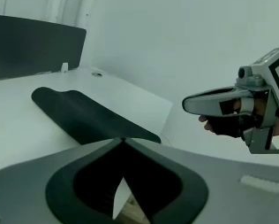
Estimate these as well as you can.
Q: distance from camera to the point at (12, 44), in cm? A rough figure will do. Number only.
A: 32
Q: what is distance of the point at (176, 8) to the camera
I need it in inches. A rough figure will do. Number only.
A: 23
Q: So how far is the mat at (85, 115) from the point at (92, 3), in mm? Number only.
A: 676
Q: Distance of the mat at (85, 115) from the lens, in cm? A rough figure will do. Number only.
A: 35
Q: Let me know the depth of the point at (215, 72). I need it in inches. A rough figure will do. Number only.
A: 26
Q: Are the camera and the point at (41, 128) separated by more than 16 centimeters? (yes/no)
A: Yes
